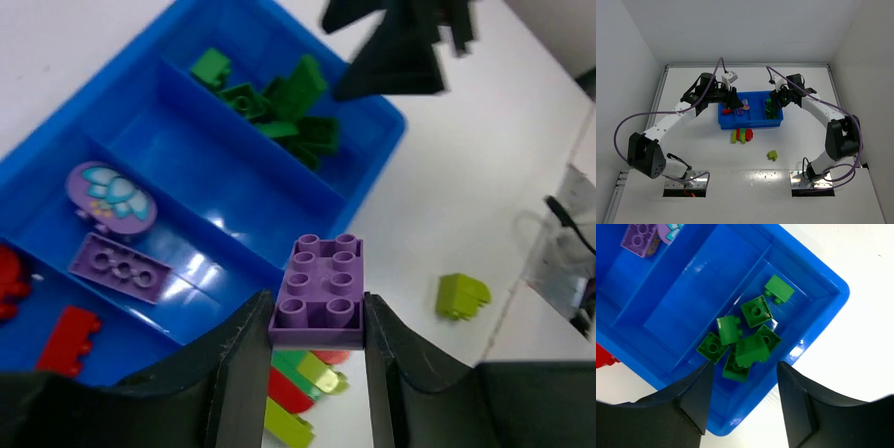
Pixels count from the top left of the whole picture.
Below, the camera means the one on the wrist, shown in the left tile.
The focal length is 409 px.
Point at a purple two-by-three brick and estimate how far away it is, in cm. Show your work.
Location: (318, 290)
Opposite edges: (279, 292), (363, 292)
Size in pixels = 363 − 279 = 84 px
Actual size ≈ 3.0 cm
Distance = focal length × actual size ÷ size in pixels = 409 × 3.0 ÷ 84 = 14.6 cm
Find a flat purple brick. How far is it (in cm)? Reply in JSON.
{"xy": [124, 268], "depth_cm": 30.4}
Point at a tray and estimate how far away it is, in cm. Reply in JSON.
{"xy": [374, 120], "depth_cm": 36.5}
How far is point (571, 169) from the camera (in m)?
0.565
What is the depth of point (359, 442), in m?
0.373
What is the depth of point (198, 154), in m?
0.357
